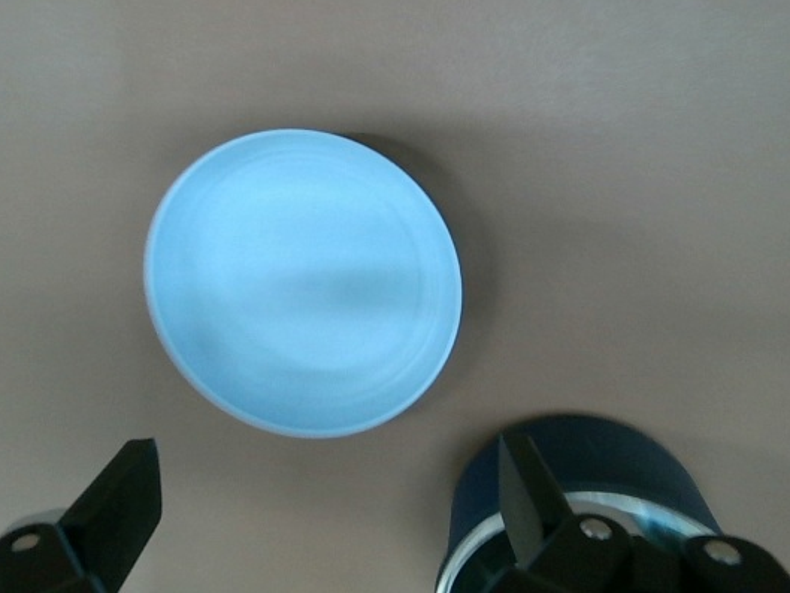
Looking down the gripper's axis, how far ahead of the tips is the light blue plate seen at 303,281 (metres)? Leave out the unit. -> 0.219
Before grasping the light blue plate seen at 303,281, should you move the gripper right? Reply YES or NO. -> NO
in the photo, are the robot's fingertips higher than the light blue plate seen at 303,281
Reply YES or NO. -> NO
